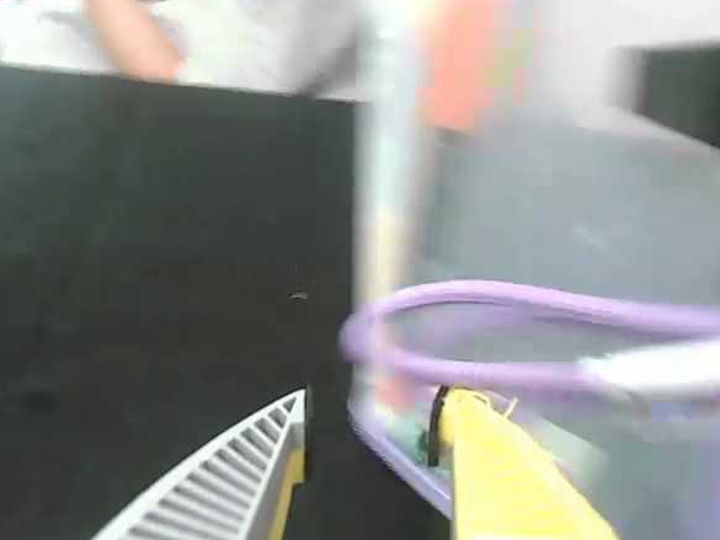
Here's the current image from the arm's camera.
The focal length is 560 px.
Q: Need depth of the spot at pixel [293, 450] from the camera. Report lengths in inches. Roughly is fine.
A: approx. 4 in
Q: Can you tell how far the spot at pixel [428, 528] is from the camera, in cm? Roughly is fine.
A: approx. 21 cm
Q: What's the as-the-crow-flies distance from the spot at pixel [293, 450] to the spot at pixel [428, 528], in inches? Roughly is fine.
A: approx. 5 in
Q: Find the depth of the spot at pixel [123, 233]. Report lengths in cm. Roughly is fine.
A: approx. 28 cm
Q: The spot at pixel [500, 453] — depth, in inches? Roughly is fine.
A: approx. 4 in
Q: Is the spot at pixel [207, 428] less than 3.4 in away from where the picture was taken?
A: no
